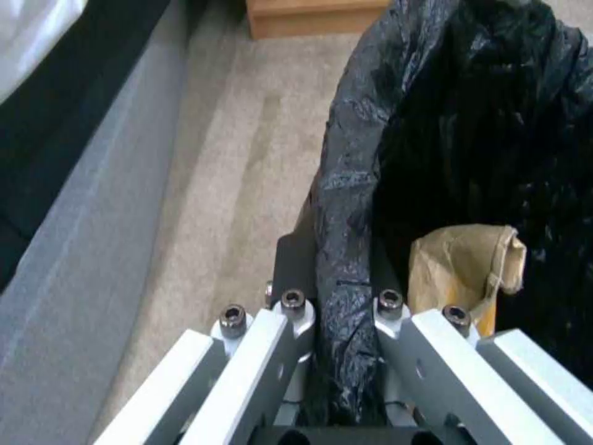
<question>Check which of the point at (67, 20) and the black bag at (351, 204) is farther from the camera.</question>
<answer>The point at (67, 20)</answer>
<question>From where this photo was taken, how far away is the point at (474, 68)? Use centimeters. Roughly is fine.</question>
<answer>15 centimeters</answer>
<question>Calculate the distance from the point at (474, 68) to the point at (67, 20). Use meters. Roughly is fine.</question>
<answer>0.42 meters</answer>
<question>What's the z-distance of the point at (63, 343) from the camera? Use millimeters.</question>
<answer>374 millimeters</answer>
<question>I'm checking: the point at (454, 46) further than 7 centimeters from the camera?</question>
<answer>Yes</answer>
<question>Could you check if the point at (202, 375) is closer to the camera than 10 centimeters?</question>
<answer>Yes</answer>
